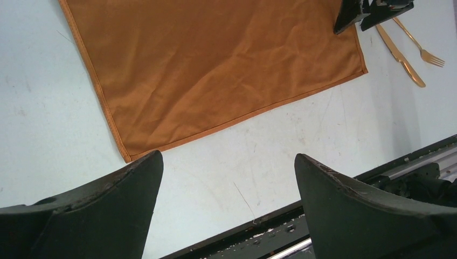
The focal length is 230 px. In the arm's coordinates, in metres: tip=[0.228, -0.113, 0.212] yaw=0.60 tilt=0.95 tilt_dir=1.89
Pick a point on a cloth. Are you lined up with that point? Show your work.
Cloth: at (197, 63)
Going straight down, the gripper lands at: (178, 144)
Offset right in the picture ≈ 0.028 m
Offset up in the picture ≈ 0.121 m
Picture right, in the arm's axes = (cos(yaw), sin(yaw)) = (cos(0.60), sin(0.60)) = (0.825, 0.565)
Picture up, in the arm's axes = (-sin(yaw), cos(yaw)) = (-0.565, 0.825)
Move = offset right × picture right + offset up × picture up = 0.028 × (0.825, 0.565) + 0.121 × (-0.565, 0.825) = (-0.045, 0.116) m
Goal = tip + move = (0.228, -0.113) + (-0.045, 0.116) = (0.183, 0.003) m
Length of the move = √((-0.045)² + 0.116²) = 0.124 m
Lined up (within 0.02 m)? 0.124 ≥ 0.02, so no
